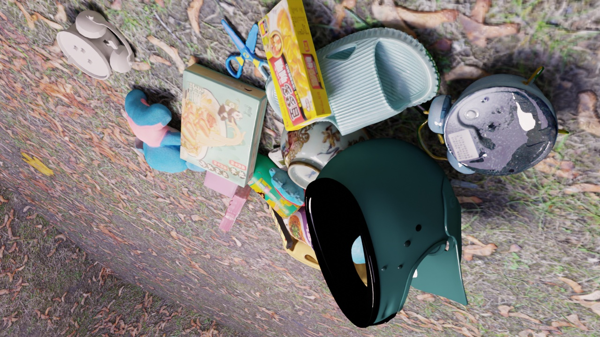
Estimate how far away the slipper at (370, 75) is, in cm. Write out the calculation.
Opposite edges: (319, 120), (438, 72)
Real size parallel to the image plane ≈ 17.1 cm
Apparent size = √((438 - 319)² + (120 - 72)²) = 128 px
Focal length ≈ 430 px
Distance = focal length × real size / apparent size = 430 × 17.1 / 128 = 57.4 cm
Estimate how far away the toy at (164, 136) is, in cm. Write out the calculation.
Opposite edges: (131, 90), (179, 172)
Real size parallel to the image plane ≈ 19.8 cm
Apparent size = √((179 - 131)² + (172 - 90)²) = 95 px
Distance = focal length × real size / apparent size = 430 × 19.8 / 95 = 89.6 cm
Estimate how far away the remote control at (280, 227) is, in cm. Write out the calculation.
Opposite edges: (270, 206), (287, 249)
Real size parallel to the image plane ≈ 10.3 cm
Apparent size = √((287 - 270)² + (249 - 206)²) = 46 px
Distance = focal length × real size / apparent size = 430 × 10.3 / 46 = 96.3 cm
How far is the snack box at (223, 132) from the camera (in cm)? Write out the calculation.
Opposite edges: (195, 63), (243, 186)
Real size parallel to the image plane ≈ 23.5 cm
Apparent size = √((243 - 195)² + (186 - 63)²) = 132 px
Distance = focal length × real size / apparent size = 430 × 23.5 / 132 = 76.6 cm
